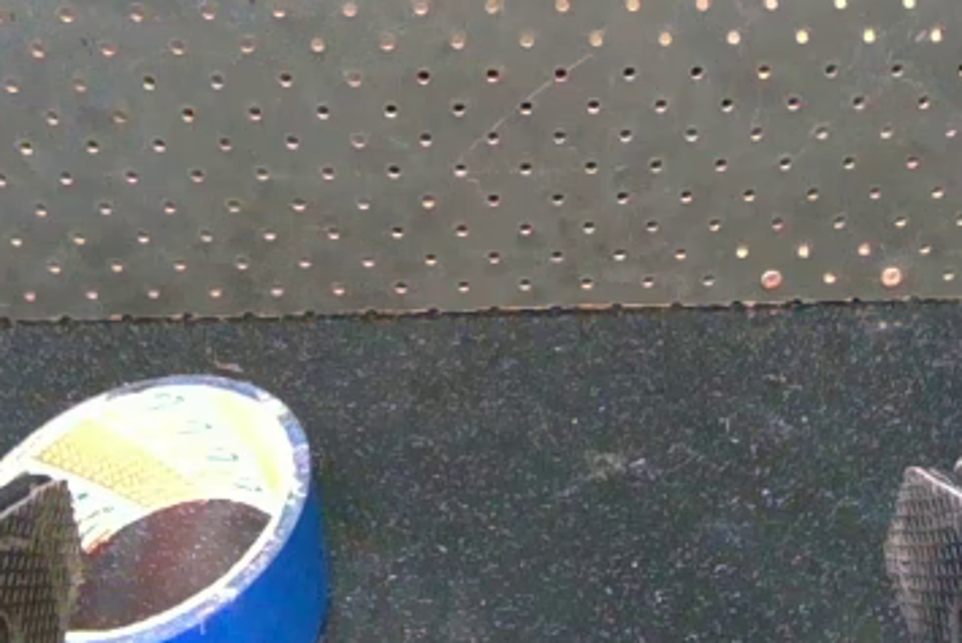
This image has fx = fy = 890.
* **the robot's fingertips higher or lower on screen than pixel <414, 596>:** higher
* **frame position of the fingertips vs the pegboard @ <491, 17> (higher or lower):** lower
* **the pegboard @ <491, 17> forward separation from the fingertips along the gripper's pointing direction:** 25 cm
